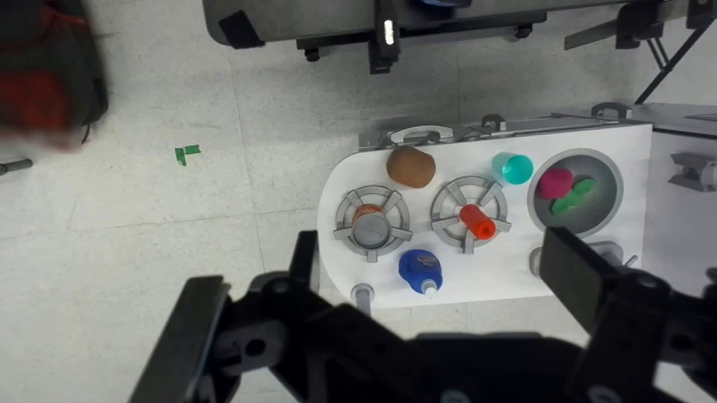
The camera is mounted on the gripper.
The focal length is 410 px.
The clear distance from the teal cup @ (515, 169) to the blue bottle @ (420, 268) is 17.5 cm.
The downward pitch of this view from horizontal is 75°.
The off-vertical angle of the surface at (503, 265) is 90°.
